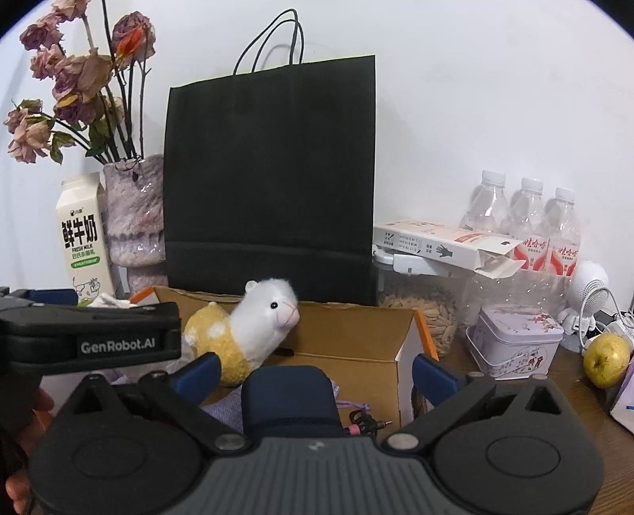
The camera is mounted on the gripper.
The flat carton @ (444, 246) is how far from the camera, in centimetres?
25.9 cm.

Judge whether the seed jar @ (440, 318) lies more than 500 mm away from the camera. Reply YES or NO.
NO.

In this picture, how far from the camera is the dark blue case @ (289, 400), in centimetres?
10.5 cm.

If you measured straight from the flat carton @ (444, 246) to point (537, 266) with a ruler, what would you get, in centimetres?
18.2 cm.

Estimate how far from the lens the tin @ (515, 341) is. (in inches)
10.4 in.

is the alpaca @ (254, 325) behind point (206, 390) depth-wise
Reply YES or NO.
YES.

